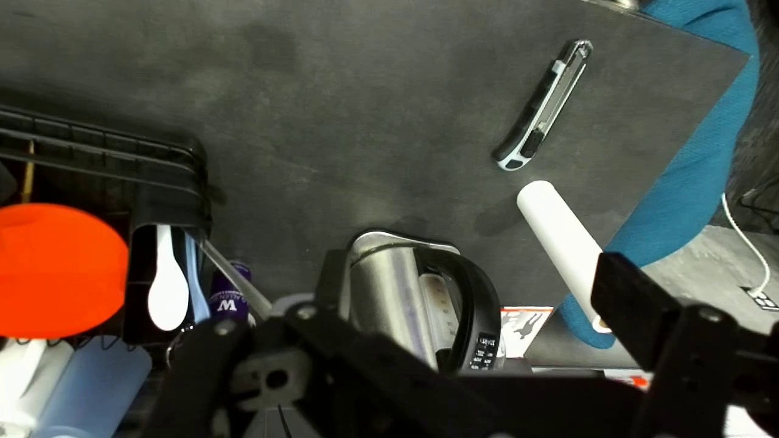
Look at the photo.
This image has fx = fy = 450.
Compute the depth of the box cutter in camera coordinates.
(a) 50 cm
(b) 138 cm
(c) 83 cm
a

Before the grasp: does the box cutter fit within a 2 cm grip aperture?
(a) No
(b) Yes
a

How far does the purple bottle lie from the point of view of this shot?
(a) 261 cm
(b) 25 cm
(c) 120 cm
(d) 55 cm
d

